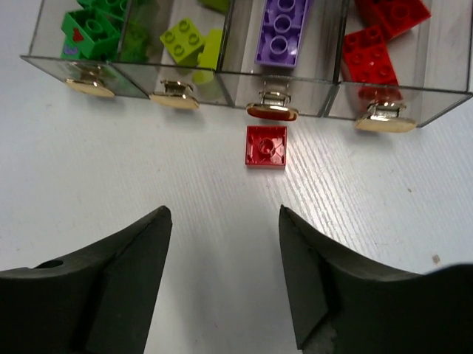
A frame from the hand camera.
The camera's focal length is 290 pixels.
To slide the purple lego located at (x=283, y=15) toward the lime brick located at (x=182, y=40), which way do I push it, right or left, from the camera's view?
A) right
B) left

B)

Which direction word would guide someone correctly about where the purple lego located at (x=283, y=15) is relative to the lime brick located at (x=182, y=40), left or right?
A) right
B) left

A)

